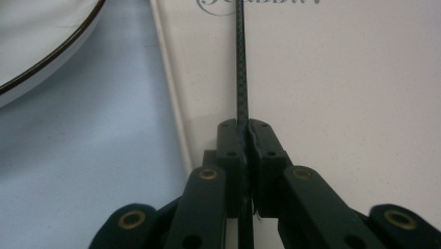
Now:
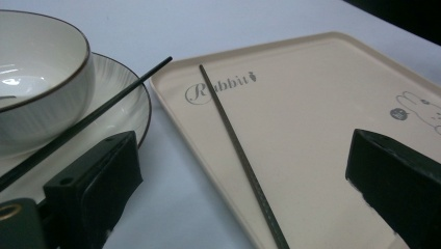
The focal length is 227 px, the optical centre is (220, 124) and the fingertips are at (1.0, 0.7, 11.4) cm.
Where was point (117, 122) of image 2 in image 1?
[55, 6]
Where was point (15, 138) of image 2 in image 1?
out of view
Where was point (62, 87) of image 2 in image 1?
out of view
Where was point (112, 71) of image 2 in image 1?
out of view
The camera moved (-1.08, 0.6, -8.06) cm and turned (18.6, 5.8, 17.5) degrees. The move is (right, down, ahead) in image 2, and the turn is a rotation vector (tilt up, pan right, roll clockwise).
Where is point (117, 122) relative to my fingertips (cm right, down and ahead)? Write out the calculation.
Same point in image 1: (55, 6)
Lens distortion: small
With the camera's turn undone = (55, 6) rotated by (-18.6, -5.8, -17.5) degrees = (14, 138)
Disparity in x = 14 - 117 = -103 px
Pixels from centre = 14 - 220 = -206 px
Depth = (focal length * move right - pixels from centre * move ahead) / disparity = (227 * (-1.08) - (-206) * (-8.06)) / (-103) = (-245.16 - 1660.36) / (-103) = -1905.52 / (-103) = 18.5 cm
Right of the camera ~ -8.5 cm
Down from the camera ~ -0.1 cm
From the fingertips = (right, down, depth) - fingertips = (-8.5, -0.1, 18.5) - (1.0, 0.7, 11.4) = (-9.5, -0.8, 7.1) cm
If I closed now, would that point be between the fingertips? no
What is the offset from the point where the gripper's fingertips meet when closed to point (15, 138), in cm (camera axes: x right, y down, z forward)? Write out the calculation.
Same point in image 1: out of view, so can't triangulate
Depth by eye ~ 12.0 cm
Right of the camera ~ -11.0 cm
Down from the camera ~ 0.7 cm
From the fingertips = (right, down, depth) - fingertips = (-11.0, 0.7, 12.0) - (1.0, 0.7, 11.4) = (-12.0, 0.0, 0.6) cm
If I closed now, would that point be between the fingertips? no
